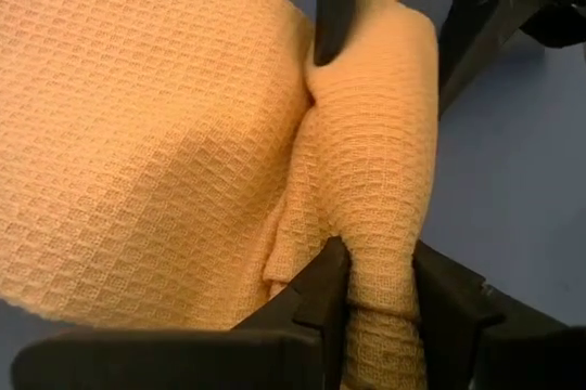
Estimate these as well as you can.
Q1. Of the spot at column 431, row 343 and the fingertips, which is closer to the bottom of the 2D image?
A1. The spot at column 431, row 343 is nearer the bottom of the 2D image than the fingertips.

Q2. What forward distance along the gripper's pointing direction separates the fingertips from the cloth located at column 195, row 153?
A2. Looks like 11mm.

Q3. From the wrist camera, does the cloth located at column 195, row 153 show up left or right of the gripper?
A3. Confirmed: left.

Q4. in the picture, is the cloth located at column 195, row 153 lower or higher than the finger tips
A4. The cloth located at column 195, row 153 is higher in the picture.

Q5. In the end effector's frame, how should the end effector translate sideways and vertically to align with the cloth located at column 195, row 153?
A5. It's 55mm left and 31mm up in the gripper's frame.

